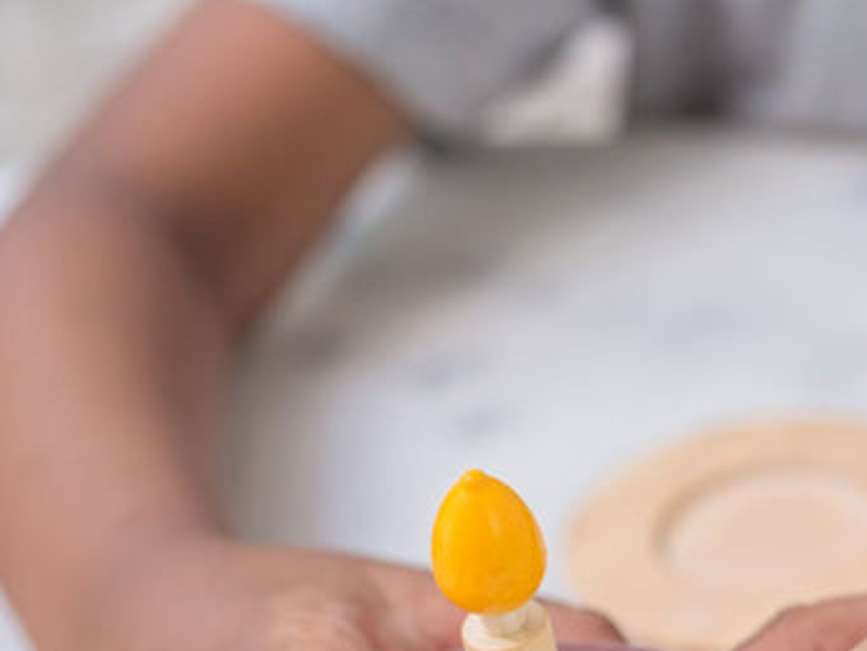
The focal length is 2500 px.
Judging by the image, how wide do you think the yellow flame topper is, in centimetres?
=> 1.5 centimeters
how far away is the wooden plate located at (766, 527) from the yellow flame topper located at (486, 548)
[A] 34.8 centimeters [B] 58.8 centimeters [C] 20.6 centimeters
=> C
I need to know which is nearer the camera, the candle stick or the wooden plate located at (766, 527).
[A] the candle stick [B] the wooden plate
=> A
